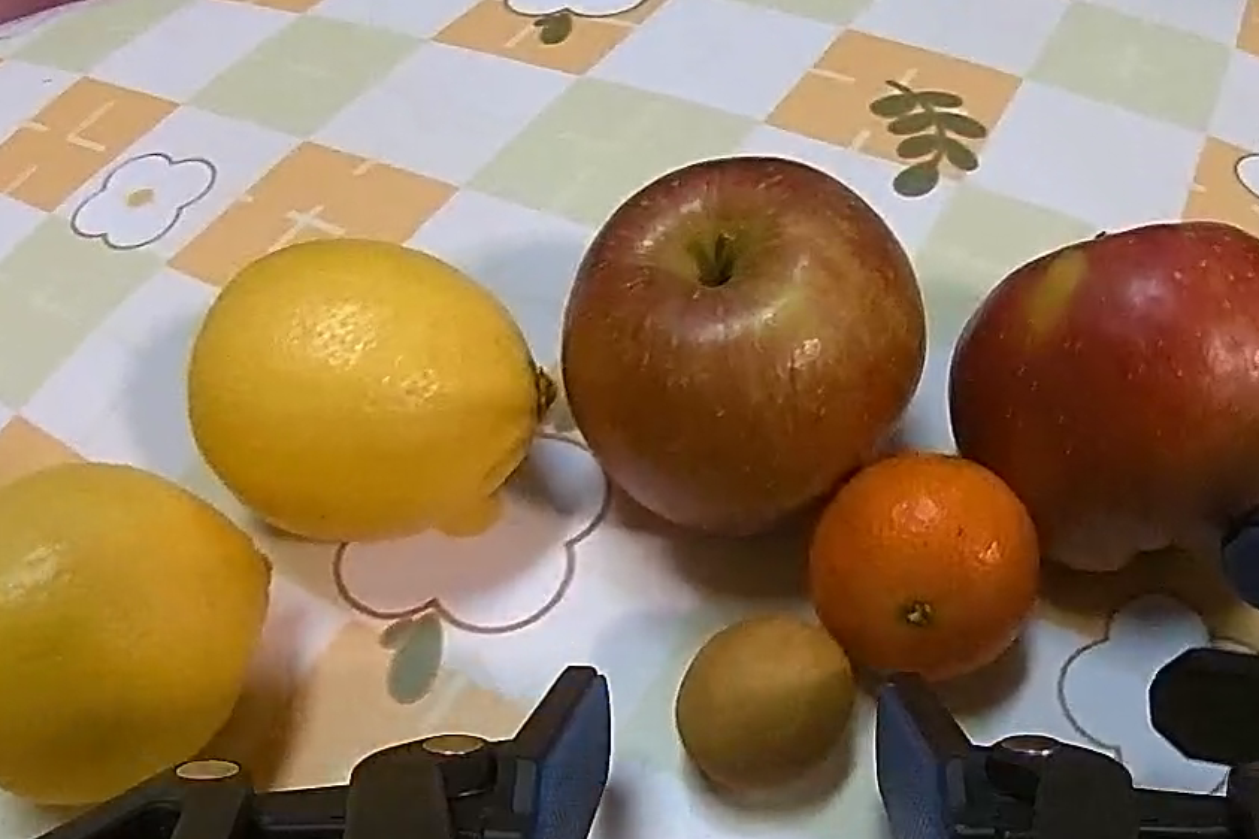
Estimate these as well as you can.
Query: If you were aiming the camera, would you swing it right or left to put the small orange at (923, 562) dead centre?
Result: right
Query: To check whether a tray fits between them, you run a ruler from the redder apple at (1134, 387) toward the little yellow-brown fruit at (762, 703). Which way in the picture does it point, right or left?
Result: left
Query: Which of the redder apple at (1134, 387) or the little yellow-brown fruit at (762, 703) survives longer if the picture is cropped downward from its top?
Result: the little yellow-brown fruit
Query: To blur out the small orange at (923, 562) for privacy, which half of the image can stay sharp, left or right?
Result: left
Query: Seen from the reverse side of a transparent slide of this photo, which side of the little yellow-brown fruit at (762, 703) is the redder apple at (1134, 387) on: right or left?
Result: left
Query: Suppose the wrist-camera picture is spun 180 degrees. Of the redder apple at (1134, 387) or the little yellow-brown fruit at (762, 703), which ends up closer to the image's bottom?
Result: the redder apple
